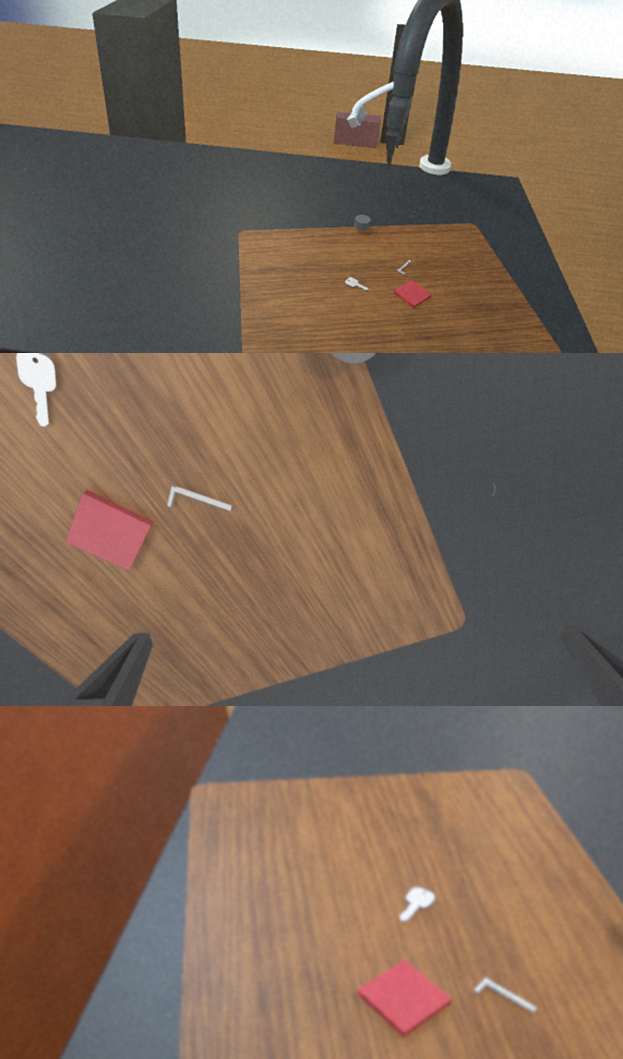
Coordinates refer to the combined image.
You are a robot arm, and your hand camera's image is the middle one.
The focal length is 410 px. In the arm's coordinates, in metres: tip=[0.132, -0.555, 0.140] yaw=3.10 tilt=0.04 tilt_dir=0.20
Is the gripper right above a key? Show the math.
Key: at (39, 380)
Going straight down, the gripper lands at: (335, 404)
Error right in the picture: about -0.198 m
Error up in the picture: about 0.018 m
Picture right, in the arm's axes = (cos(yaw), sin(yaw)) = (cos(3.10), sin(3.10)) = (-0.999, 0.042)
Picture up, in the arm's axes = (-sin(yaw), cos(yaw)) = (-0.042, -0.999)
Move = error right * picture right + error up * picture up = -0.198 * (-0.999, 0.042) + 0.018 * (-0.042, -0.999) = (0.197, -0.026) m
Goal = tip + move = (0.132, -0.555) + (0.197, -0.026) = (0.329, -0.581) m
Distance to move = sqrt(0.197^2 + (-0.026)^2) = 0.199 m
Lined up (within 0.02 m)? 0.199 >= 0.02, so no
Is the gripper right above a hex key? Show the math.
Hex key: at (195, 496)
Going straight down, the gripper lands at: (335, 404)
Error right in the picture: about -0.107 m
Error up in the picture: about -0.070 m
Picture right, in the arm's axes = (cos(yaw), sin(yaw)) = (cos(3.10), sin(3.10)) = (-0.999, 0.042)
Picture up, in the arm's axes = (-sin(yaw), cos(yaw)) = (-0.042, -0.999)
Move = error right * picture right + error up * picture up = -0.107 * (-0.999, 0.042) + (-0.070) * (-0.042, -0.999) = (0.110, 0.065) m
Goal = tip + move = (0.132, -0.555) + (0.110, 0.065) = (0.242, -0.490) m
Distance to move = sqrt(0.110^2 + 0.065^2) = 0.128 m
Lined up (within 0.02 m)? 0.128 >= 0.02, so no
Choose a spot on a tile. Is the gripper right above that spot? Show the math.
Tile: at (108, 530)
Going straight down, the gripper lands at: (335, 404)
Error right in the picture: about -0.184 m
Error up in the picture: about -0.100 m
Picture right, in the arm's axes = (cos(yaw), sin(yaw)) = (cos(3.10), sin(3.10)) = (-0.999, 0.042)
Picture up, in the arm's axes = (-sin(yaw), cos(yaw)) = (-0.042, -0.999)
Move = error right * picture right + error up * picture up = -0.184 * (-0.999, 0.042) + (-0.100) * (-0.042, -0.999) = (0.188, 0.092) m
Goal = tip + move = (0.132, -0.555) + (0.188, 0.092) = (0.320, -0.463) m
Distance to move = sqrt(0.188^2 + 0.092^2) = 0.209 m
Lined up (within 0.02 m)? 0.209 >= 0.02, so no
